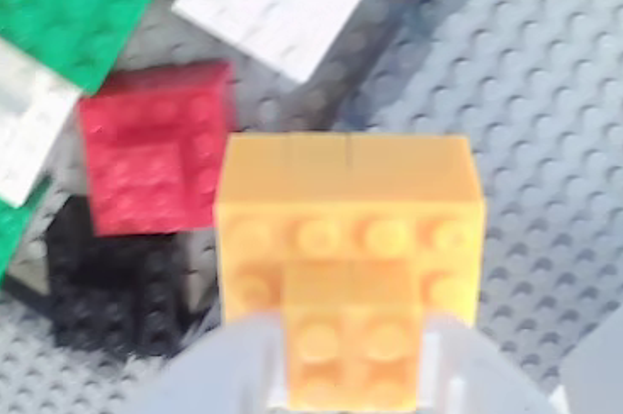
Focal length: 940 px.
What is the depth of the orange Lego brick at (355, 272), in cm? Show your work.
True size ≈ 3.3 cm
Edges: (220, 270), (480, 275)
Apparent size = √((480 − 220)² + (275 − 270)²) = 260 px
Distance = focal length × true size ÷ apparent size = 940 × 3.3 ÷ 260 = 11.9 cm
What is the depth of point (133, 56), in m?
0.218
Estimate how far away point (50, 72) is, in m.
0.198
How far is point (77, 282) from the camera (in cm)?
21.9
